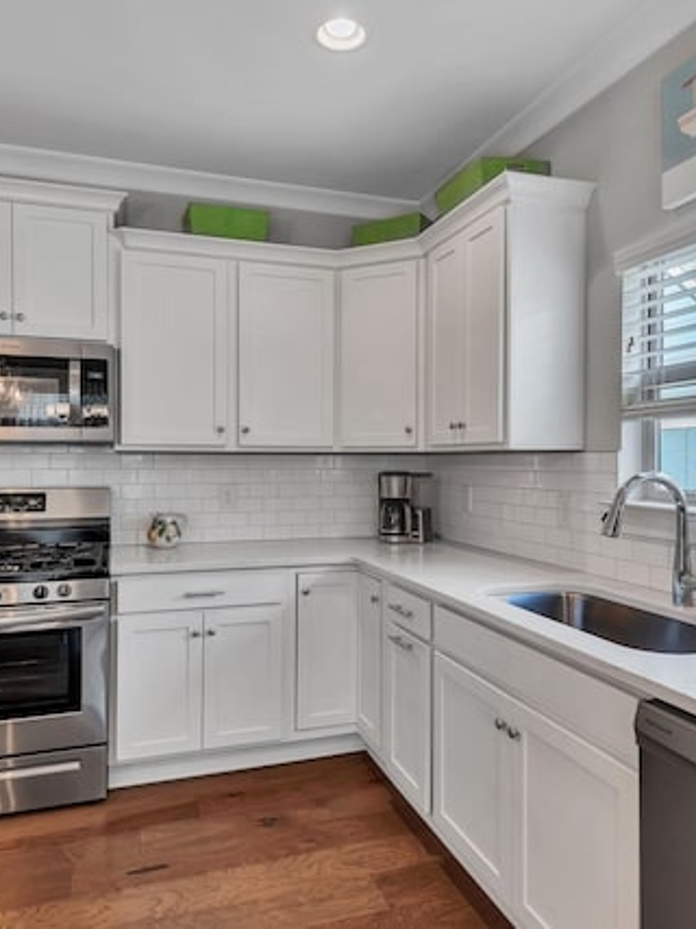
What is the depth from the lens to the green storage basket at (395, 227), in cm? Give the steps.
Edge pixels: (350, 236), (430, 221)
Actual size parallel to the image plane ≈ 39.6 cm
Size in pixels = sqrt((430 - 350)^2 + (236 - 221)^2) = 81 px
Focal length ≈ 680 px
Depth = focal length * actual size / size in pixels = 680 * 39.6 / 81 = 332.4 cm
